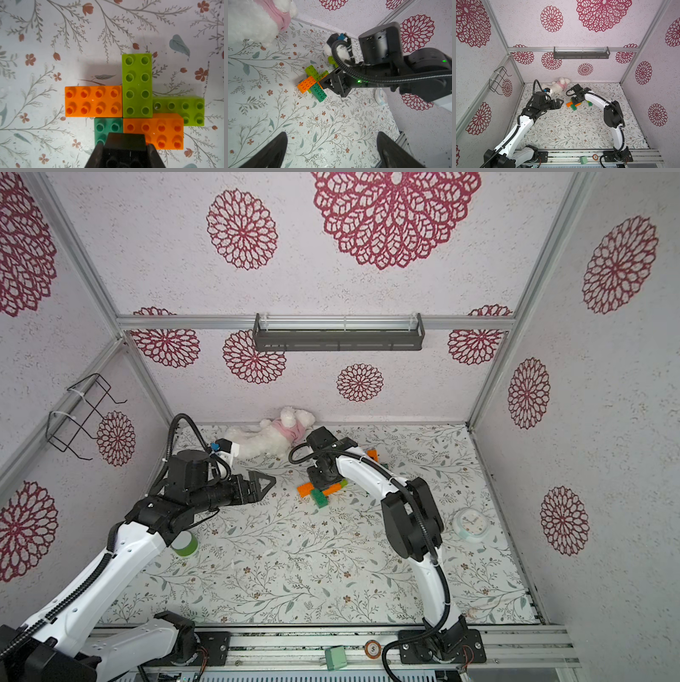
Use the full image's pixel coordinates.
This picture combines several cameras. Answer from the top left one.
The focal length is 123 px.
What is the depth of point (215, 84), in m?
0.164
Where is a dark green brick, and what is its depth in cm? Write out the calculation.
Pixel: (104, 128)
Edge pixels: (94, 131), (122, 131)
Apparent size = 122 - 94 = 28 px
True size ≈ 3.0 cm
Depth = focal length * true size / apparent size = 123 * 3.0 / 28 = 13.2 cm
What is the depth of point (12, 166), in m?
0.186
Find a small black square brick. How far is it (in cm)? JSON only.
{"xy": [124, 162], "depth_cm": 7.9}
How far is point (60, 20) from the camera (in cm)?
17.2
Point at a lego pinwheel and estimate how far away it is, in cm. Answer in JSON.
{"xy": [137, 85], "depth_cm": 12.7}
